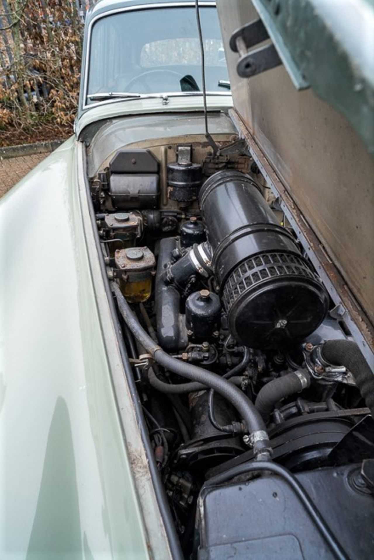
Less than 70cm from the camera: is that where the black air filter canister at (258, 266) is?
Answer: No.
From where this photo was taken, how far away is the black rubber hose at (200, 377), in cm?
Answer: Looks like 103.2cm.
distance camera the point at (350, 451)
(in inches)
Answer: Its depth is about 34.9in.
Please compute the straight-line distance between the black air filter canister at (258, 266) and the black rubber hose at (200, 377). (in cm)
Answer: My estimate is 25.6cm.
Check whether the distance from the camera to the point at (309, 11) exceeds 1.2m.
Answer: No.
